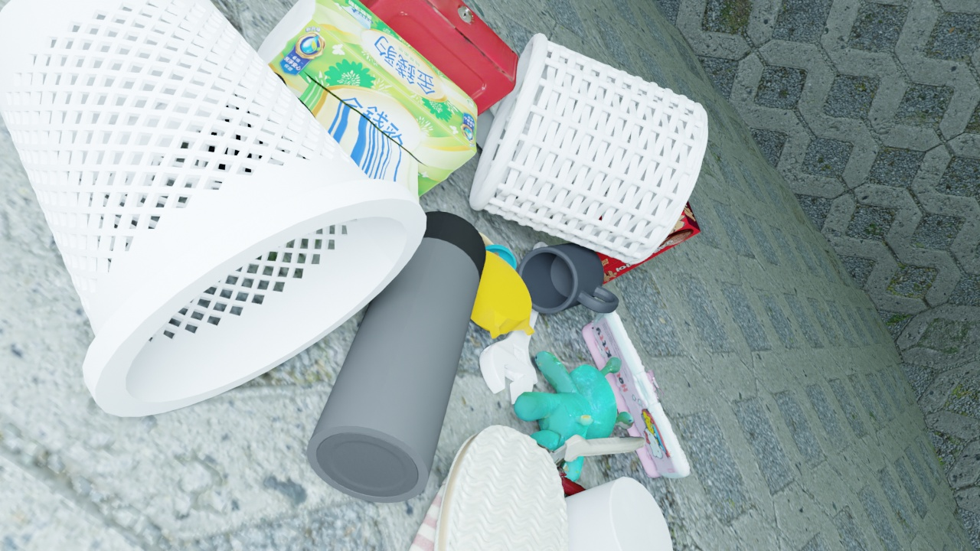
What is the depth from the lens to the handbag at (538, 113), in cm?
85.2
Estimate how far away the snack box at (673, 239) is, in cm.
95.1
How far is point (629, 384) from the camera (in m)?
0.79
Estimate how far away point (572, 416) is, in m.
0.66
